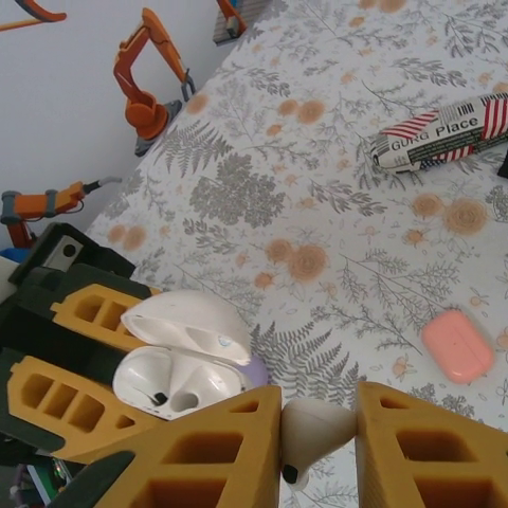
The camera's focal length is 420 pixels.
To place the white charging case at (x=170, y=378) at the striped packet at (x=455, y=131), which direction across the image would it travel, left or right?
Answer: Right.
To reach the salmon-pink case at (x=457, y=346), which way would the white charging case at (x=170, y=378) need to slide across the image, right or left?
Answer: Right.
Is the white charging case at (x=170, y=378) farther from or closer to the camera than the salmon-pink case at (x=457, y=346)? State which.
Answer: Closer.
With the striped packet as the destination, does the white charging case at (x=170, y=378) travel closer to the camera or farther from the camera?
Answer: Farther.
